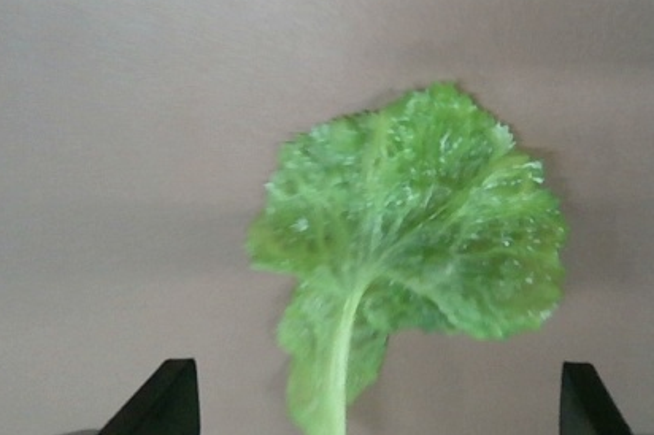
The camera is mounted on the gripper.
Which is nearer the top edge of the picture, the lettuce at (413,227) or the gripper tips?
the lettuce at (413,227)

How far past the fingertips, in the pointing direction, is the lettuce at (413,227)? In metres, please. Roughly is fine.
roughly 0.09 m

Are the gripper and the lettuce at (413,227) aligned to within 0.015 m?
no

